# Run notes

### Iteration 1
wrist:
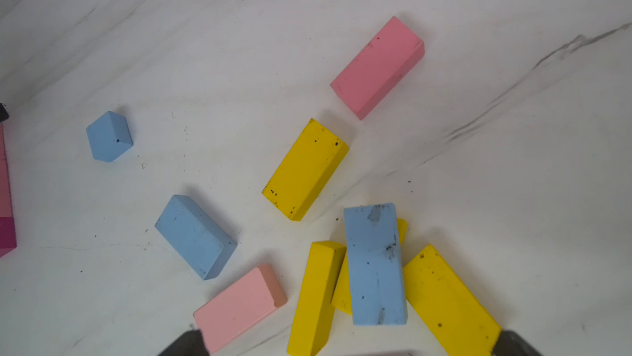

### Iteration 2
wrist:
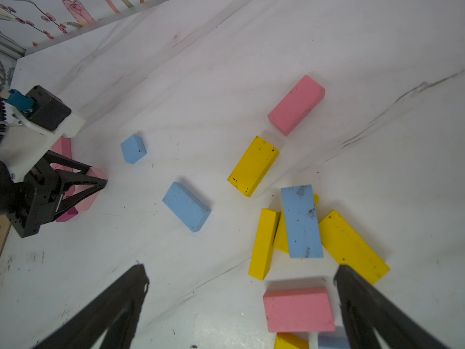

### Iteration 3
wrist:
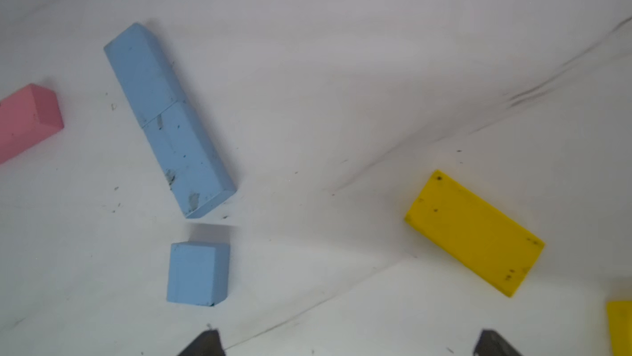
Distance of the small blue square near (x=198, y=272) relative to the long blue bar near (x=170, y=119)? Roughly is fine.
86 millimeters

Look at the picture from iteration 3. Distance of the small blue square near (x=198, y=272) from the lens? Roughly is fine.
166 millimeters

